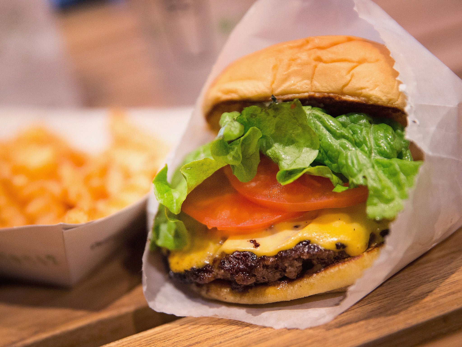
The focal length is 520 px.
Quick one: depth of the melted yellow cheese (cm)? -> 21.4 cm
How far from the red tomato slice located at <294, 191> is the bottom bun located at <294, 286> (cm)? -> 4.0 cm
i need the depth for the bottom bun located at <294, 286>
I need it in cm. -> 21.9 cm
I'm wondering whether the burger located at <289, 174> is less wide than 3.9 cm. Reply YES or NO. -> NO
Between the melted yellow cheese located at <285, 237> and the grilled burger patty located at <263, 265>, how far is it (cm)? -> 1.4 cm
